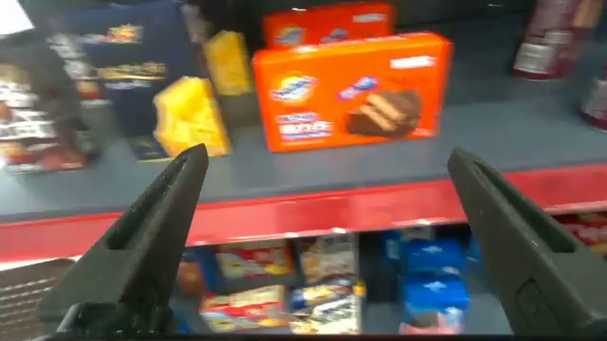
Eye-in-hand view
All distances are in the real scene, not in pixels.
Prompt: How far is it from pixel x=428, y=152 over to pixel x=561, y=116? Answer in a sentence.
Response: The segment joining pixel x=428, y=152 and pixel x=561, y=116 has a length of 6.4 inches.

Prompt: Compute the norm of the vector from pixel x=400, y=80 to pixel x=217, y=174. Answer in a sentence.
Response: In the real scene, pixel x=400, y=80 and pixel x=217, y=174 are separated by 7.9 inches, point to point.

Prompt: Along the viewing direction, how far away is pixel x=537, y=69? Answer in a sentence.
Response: The image puts pixel x=537, y=69 at a depth of 15.5 inches.

